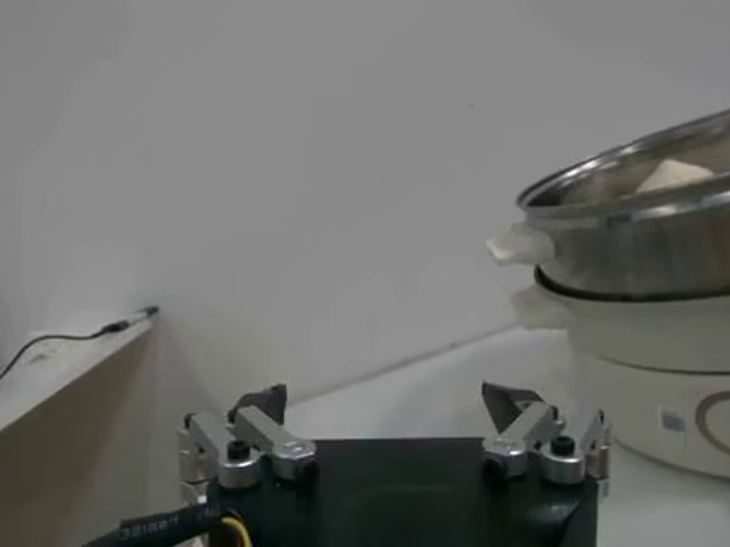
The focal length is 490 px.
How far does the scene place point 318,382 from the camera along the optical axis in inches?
30.80

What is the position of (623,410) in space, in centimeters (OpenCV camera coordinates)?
(19.6, 10.4, 37.1)

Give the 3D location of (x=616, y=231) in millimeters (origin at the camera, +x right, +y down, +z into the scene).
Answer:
(163, -27, 321)

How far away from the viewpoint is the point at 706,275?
0.963ft

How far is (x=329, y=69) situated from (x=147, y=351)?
0.509m

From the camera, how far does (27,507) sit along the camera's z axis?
0.841m

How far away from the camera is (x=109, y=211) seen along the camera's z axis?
2.359ft

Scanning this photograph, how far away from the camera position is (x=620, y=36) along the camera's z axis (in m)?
0.654

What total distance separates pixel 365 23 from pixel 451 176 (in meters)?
0.234

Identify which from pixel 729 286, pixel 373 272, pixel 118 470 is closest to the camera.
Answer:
pixel 729 286

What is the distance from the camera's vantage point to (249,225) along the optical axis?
722mm

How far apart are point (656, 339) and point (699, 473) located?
0.380ft

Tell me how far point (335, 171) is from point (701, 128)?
43.0 centimetres

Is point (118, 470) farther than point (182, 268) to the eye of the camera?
Yes

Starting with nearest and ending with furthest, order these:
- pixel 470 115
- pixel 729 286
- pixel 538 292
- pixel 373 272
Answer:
pixel 729 286 → pixel 538 292 → pixel 470 115 → pixel 373 272

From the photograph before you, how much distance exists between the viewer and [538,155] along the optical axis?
0.693 m

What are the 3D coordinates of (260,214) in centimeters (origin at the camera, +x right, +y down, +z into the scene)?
(-15.3, -8.6, 71.8)

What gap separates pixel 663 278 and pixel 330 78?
508 millimetres

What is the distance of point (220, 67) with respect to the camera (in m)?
0.669

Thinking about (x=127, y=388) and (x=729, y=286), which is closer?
(x=729, y=286)

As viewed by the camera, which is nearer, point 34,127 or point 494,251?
point 494,251

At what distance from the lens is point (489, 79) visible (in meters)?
0.669

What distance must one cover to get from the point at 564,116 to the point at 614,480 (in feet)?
1.601
